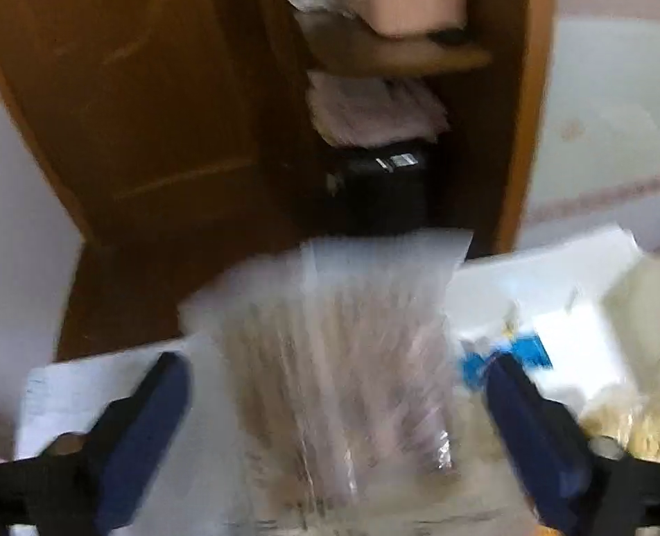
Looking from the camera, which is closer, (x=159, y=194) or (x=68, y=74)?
(x=68, y=74)

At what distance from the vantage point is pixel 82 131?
112.3 cm

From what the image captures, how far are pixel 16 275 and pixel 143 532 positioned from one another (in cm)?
106.4

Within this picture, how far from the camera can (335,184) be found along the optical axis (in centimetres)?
109.6

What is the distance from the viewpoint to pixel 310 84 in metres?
1.095

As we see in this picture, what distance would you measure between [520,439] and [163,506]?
304mm

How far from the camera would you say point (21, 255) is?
1028mm

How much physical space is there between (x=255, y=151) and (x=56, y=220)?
73.6cm

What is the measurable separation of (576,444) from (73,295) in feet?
4.900

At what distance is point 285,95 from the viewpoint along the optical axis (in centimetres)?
118.8

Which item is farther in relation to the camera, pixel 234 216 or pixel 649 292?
pixel 234 216

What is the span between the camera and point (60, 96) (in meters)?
1.021

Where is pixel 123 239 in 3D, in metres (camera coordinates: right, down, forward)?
(-0.774, -0.099, 1.465)

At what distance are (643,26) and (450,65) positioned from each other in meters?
0.390

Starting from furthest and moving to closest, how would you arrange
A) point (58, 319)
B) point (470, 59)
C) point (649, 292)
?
point (58, 319) > point (470, 59) > point (649, 292)

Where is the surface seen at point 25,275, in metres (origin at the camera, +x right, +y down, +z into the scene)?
(-0.903, 0.035, 1.037)

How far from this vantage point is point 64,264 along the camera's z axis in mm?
1259

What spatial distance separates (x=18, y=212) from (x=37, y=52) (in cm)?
48.1

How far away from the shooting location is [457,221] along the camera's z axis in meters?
1.034

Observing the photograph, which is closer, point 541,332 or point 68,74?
point 541,332

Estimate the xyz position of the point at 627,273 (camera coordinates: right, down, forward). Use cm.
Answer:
(24.9, 0.8, 29.5)

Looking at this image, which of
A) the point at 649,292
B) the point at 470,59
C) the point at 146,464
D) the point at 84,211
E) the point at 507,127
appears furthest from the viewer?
the point at 84,211

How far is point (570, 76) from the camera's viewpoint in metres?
0.582
